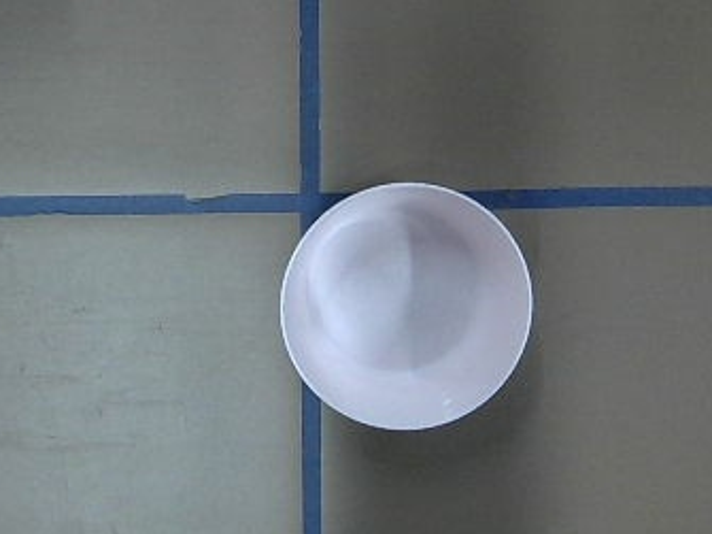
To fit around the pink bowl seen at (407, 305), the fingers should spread 0.12 meters.
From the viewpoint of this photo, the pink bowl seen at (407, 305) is 0.51 meters away.
